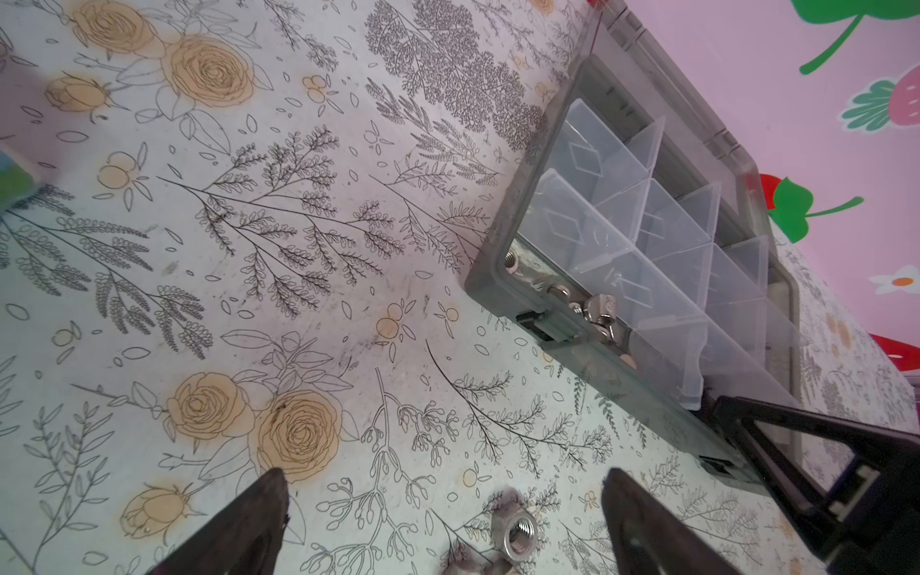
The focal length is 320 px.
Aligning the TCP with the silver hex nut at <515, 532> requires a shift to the right.
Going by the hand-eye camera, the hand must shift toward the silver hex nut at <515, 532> down.
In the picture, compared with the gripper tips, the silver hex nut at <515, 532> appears lower.
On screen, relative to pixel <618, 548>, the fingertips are higher.
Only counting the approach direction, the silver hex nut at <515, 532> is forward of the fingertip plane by 0.05 meters.
